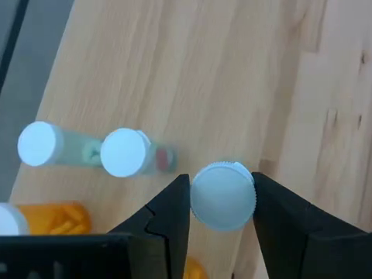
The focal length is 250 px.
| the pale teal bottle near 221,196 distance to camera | 9.4cm |
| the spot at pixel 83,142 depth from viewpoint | 17.2cm |
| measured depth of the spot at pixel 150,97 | 20.0cm |
